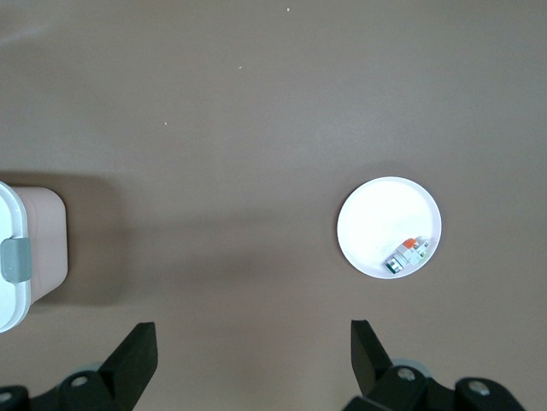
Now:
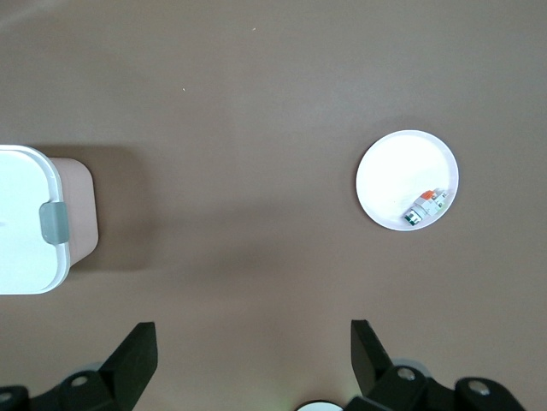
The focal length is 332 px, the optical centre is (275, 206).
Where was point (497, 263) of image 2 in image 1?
[478, 315]
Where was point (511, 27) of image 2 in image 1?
[495, 82]
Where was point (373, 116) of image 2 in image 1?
[358, 161]
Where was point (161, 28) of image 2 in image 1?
[147, 61]
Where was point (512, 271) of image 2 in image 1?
[493, 324]
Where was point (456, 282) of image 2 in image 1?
[437, 332]
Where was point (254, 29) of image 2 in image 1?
[240, 67]
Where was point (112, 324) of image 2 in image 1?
[76, 361]
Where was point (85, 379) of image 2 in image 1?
on the gripper
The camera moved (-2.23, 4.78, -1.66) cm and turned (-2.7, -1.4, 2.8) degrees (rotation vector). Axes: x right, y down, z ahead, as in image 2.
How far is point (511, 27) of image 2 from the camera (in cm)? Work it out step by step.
Match in image 1: (495, 82)
Lens distortion: small
With the camera's turn undone = (495, 82) rotated by (2.7, 1.4, -2.8) degrees = (504, 50)
Disparity in y = 50 − 27 = 23 px
Pixels from centre = 50 − 206 = -156 px
Depth = (focal length × move down − pixels from centre × move ahead) ÷ disparity = (332 × 4.78 − (-156) × (-1.66)) ÷ 23 = (1586.96 − 258.96) ÷ 23 = 1328 ÷ 23 = 57.7 cm
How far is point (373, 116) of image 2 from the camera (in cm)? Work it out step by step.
Match in image 1: (358, 161)
Lens distortion: small
With the camera's turn undone = (358, 161) rotated by (2.7, 1.4, -2.8) degrees = (365, 140)
Disparity in y = 140 − 116 = 24 px
Pixels from centre = 140 − 206 = -66 px
Depth = (focal length × move down − pixels from centre × move ahead) ÷ disparity = (332 × 4.78 − (-66) × (-1.66)) ÷ 24 = (1586.96 − 109.56) ÷ 24 = 1477.4 ÷ 24 = 61.6 cm
